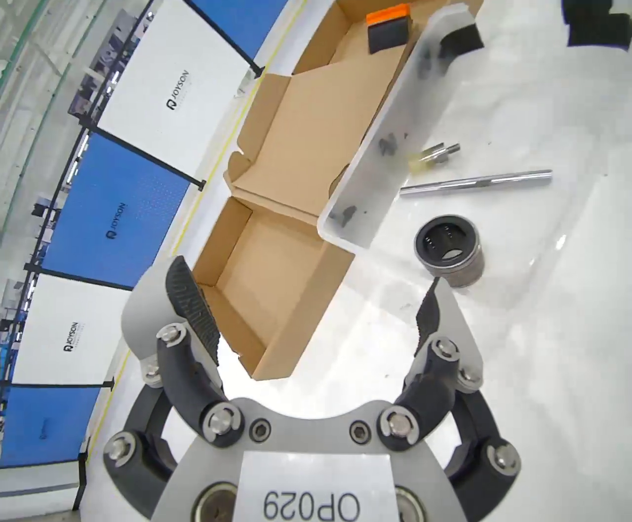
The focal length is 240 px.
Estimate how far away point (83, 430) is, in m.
2.668
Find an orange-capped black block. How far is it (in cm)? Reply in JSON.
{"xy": [389, 26], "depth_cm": 31.4}
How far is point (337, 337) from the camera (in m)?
0.315
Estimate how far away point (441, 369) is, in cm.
7.6
